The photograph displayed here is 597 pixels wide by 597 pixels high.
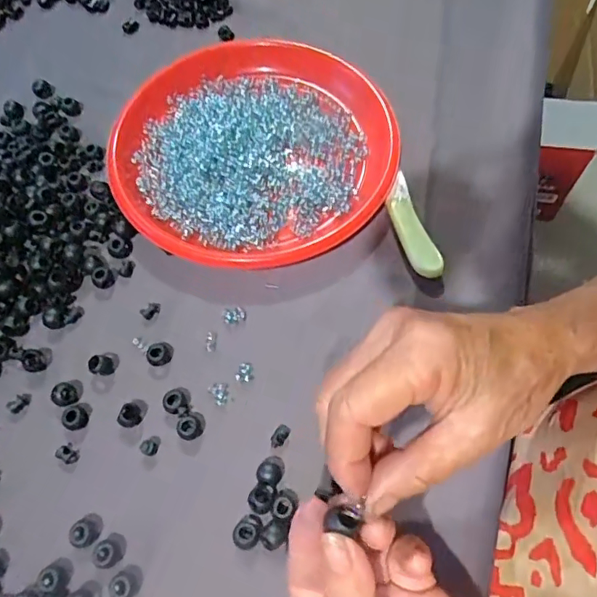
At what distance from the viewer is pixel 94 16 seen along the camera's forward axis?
1.730 ft

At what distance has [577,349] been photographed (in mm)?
225

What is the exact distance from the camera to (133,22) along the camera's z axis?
513mm

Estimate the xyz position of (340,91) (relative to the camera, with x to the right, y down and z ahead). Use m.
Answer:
(0.037, -0.179, 0.450)

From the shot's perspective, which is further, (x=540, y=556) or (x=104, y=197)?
(x=104, y=197)

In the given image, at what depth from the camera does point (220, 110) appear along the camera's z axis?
1.436 feet

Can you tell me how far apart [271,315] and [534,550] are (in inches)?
8.50

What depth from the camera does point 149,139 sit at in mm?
440

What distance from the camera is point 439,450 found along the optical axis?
0.682 ft

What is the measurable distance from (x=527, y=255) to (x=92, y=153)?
361mm

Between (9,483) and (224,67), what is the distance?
37.3 centimetres

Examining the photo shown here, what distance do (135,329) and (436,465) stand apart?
245 millimetres

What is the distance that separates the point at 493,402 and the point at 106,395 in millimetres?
260

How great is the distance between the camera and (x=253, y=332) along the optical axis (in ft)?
1.224

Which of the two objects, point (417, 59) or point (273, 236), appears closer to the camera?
point (273, 236)

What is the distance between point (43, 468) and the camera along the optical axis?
340 millimetres

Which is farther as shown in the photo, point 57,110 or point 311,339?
point 57,110

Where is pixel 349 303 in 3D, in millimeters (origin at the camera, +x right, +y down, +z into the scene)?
(38, 4, 383)

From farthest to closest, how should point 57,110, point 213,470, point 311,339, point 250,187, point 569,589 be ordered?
point 57,110 > point 250,187 > point 311,339 > point 213,470 > point 569,589

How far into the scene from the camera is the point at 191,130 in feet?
1.420

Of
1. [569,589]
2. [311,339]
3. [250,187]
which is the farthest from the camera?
[250,187]

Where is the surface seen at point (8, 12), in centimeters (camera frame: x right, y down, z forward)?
(-29.4, -29.0, 52.9)

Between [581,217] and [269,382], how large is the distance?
789 millimetres
